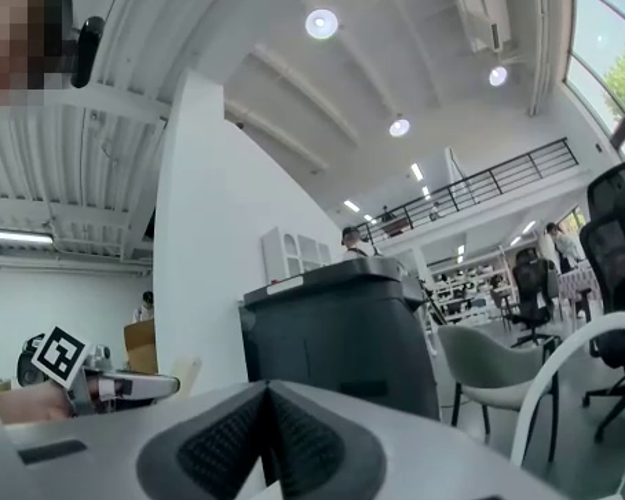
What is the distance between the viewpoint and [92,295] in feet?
6.756

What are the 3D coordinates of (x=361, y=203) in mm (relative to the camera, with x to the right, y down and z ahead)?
(1623, -1548, 6927)

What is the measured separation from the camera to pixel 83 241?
1904 millimetres

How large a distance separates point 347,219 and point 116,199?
6.444 m

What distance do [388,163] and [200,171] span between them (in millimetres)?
6487

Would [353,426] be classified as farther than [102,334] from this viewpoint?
No

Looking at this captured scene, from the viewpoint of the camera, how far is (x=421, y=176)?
20.110 ft

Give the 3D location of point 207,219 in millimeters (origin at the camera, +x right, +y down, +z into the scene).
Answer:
(-367, -116, 674)

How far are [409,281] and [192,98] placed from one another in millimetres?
1249

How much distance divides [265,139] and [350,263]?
5991mm

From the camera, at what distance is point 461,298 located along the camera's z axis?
5291 millimetres

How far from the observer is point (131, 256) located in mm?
2573

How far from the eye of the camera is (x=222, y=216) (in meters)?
0.738

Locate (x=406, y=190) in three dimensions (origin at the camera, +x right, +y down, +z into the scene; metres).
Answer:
(2.934, -1.853, 6.338)

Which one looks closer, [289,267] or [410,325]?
[410,325]

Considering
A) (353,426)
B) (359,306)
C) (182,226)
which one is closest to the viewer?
(353,426)

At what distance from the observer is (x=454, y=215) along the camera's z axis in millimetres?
5308

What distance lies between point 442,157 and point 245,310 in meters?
7.174

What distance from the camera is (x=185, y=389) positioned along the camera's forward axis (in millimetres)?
213

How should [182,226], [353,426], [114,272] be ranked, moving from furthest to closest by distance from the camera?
1. [114,272]
2. [182,226]
3. [353,426]

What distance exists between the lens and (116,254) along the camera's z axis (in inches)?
98.73

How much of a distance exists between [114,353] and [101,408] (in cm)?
357.9

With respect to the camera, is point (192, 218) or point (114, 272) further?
point (114, 272)
